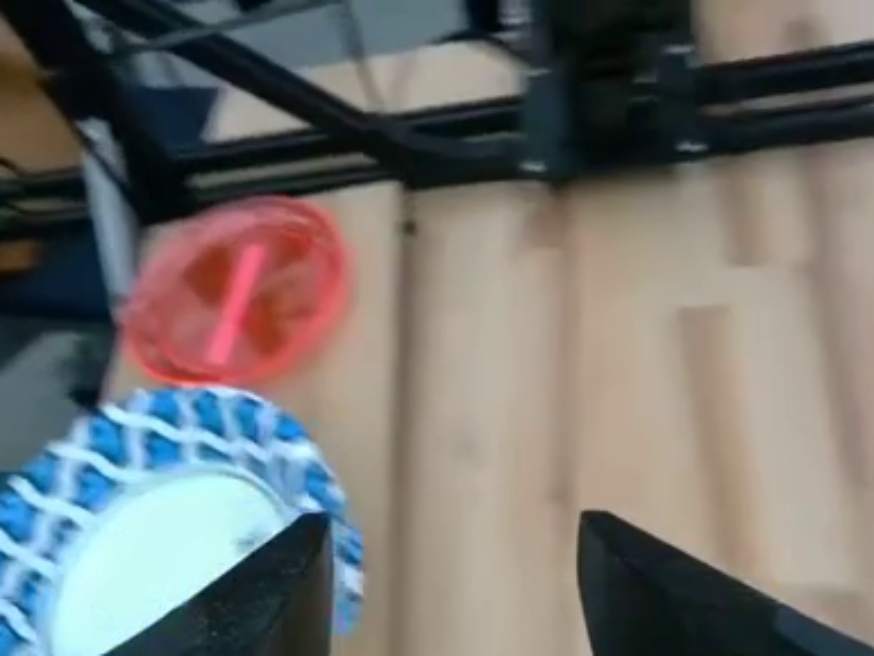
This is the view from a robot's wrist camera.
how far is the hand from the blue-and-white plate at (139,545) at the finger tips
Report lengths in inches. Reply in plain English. Something like 12.3 inches.
